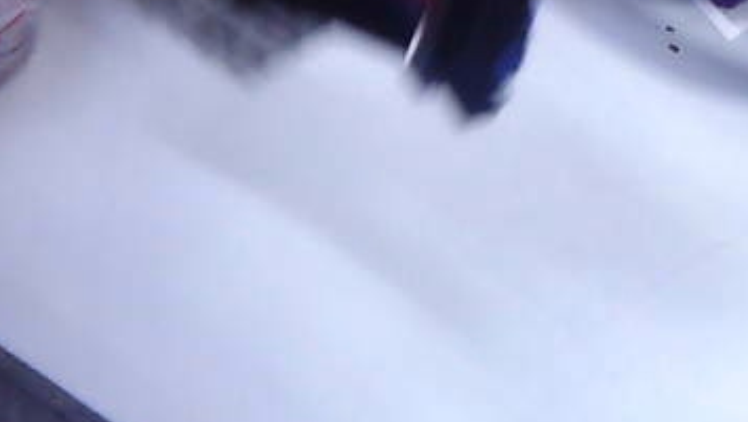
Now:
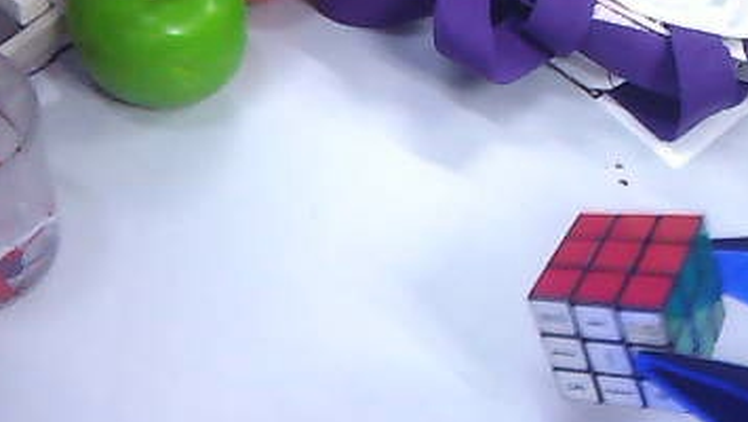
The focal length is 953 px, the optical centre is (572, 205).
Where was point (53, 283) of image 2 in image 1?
[27, 83]
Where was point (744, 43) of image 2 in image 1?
out of view
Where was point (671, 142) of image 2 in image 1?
[728, 9]
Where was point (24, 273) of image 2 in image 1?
out of view
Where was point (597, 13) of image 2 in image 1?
out of view
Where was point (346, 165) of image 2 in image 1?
out of view
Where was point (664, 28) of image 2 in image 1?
out of view
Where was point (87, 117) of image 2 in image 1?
out of view
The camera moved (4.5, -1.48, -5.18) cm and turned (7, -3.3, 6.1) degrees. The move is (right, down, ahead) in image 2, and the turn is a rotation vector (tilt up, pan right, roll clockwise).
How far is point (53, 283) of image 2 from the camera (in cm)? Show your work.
Match in image 1: (27, 83)
Lens distortion: small
With the camera's turn undone = (27, 83) rotated by (-7, 3.3, -6.1) degrees = (96, 255)
Shift in x = 96 - 53 = 43 px
Pixels from centre = 96 - 572 = -476 px
Depth = (focal length * move right - pixels from centre * move ahead) / shift = (953 * 4.5 - (-476) * (-5.18)) / 43 = (4288.5 - 2465.68) / 43 = 1822.82 / 43 = 42.4 cm
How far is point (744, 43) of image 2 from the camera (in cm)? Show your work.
Match in image 1: out of view, so can't triangulate
Depth ~ 58.2 cm
